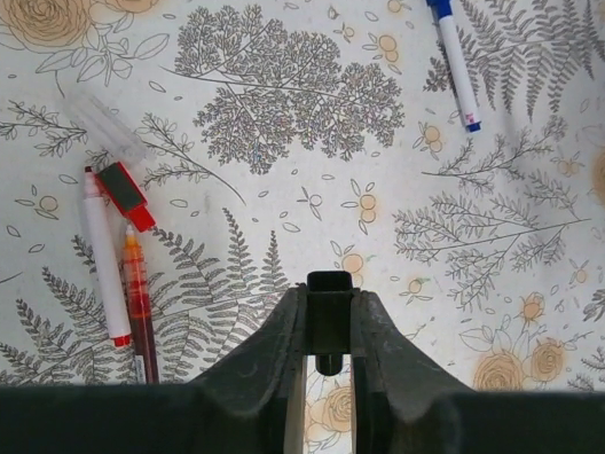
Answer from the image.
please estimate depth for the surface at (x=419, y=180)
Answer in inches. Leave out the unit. 11.6
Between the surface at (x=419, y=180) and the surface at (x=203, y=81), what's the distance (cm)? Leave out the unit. 13.5
